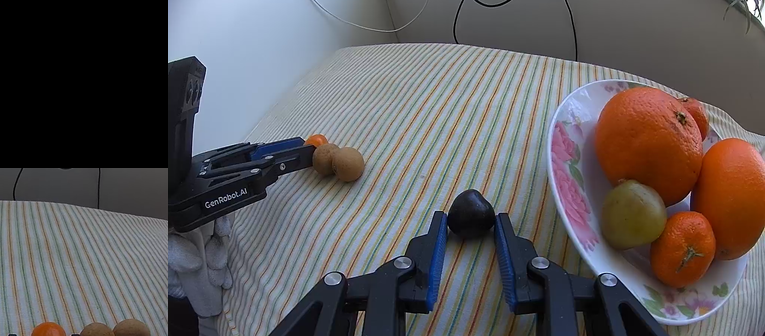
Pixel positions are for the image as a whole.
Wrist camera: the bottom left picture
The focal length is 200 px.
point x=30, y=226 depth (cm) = 21.4
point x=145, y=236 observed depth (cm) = 27.8
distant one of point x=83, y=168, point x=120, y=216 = point x=83, y=168
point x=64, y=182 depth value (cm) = 44.5
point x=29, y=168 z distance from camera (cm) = 39.4
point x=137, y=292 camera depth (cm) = 18.2
